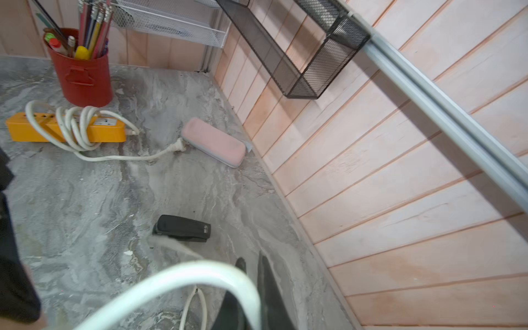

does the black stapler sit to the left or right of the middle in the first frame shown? left
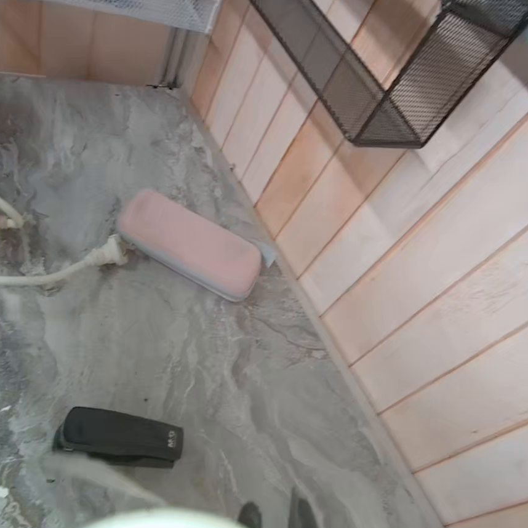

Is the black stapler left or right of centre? left
